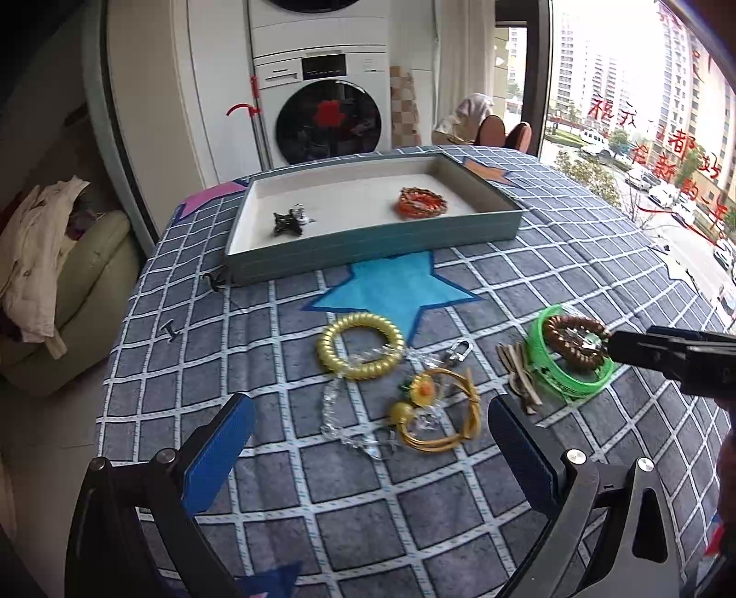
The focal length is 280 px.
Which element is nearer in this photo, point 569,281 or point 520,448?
point 520,448

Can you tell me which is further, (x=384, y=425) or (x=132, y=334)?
(x=132, y=334)

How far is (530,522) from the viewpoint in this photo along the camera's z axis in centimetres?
10.3

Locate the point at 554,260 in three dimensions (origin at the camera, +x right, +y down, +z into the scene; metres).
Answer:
(0.190, -0.057, 0.248)

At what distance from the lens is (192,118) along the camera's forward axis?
716 mm

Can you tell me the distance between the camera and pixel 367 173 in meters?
0.387

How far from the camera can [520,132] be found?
782mm

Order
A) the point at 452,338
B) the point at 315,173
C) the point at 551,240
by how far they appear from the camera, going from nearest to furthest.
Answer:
1. the point at 452,338
2. the point at 551,240
3. the point at 315,173

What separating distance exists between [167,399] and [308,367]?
116 mm

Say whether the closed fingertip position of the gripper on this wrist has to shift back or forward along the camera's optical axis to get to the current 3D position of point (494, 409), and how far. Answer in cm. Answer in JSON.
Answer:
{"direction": "back", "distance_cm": 3.1}

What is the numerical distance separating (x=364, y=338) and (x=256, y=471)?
0.369 ft

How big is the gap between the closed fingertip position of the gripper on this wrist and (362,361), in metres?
0.051

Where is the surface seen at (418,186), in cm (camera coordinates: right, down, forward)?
(6.6, -18.1, 36.7)

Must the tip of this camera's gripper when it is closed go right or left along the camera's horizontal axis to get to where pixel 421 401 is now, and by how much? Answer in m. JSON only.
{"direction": "right", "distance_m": 0.029}

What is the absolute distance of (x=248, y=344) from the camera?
194mm

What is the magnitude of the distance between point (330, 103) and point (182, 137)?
0.655 metres

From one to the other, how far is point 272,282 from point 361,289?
81mm

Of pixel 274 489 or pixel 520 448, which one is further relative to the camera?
pixel 274 489

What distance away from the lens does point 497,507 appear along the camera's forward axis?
113 mm

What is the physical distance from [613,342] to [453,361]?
0.348ft

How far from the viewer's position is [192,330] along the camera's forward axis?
20.8 cm

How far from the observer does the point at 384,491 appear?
0.126 m

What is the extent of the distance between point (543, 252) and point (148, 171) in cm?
116.7

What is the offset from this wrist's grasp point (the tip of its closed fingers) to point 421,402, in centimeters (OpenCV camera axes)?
(2.9, 1.5, 2.5)

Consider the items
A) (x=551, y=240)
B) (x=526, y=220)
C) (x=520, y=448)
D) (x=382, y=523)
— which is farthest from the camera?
(x=526, y=220)

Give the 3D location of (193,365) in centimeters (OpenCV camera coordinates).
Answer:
(-13.6, 3.9, 18.4)

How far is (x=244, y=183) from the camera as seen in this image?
42.9cm
